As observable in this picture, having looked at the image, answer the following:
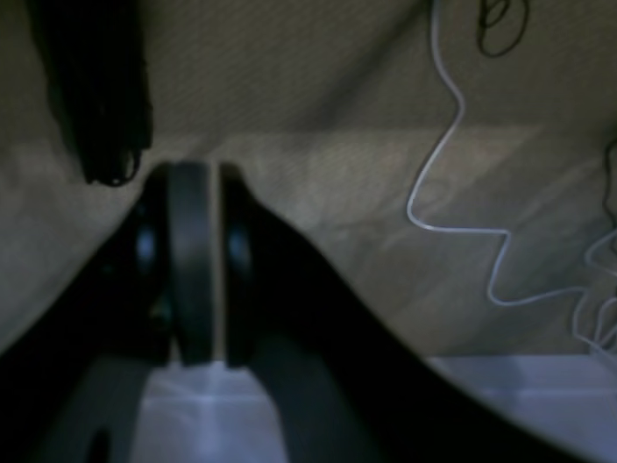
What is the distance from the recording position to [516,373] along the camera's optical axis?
1.22 m

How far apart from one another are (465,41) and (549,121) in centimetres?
21.6

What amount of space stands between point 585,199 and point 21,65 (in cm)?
95.2

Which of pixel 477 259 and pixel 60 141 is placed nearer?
pixel 60 141

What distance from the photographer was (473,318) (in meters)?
1.14

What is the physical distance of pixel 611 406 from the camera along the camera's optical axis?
121.0cm

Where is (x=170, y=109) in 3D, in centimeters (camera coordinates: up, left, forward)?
(17.5, 19.8, 66.5)

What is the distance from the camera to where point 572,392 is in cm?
121.4

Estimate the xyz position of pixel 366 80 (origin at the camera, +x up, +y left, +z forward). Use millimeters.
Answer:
(214, -77, 713)

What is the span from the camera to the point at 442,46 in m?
0.70

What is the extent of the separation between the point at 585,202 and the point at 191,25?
2.481 feet

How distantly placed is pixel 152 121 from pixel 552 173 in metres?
0.67

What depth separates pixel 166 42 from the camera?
601 mm

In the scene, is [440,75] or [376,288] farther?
[376,288]

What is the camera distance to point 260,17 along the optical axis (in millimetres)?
615

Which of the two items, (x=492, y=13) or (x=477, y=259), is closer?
(x=492, y=13)

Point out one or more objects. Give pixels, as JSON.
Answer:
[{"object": "thin white cable", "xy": [450, 137]}]

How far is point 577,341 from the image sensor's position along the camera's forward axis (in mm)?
1270
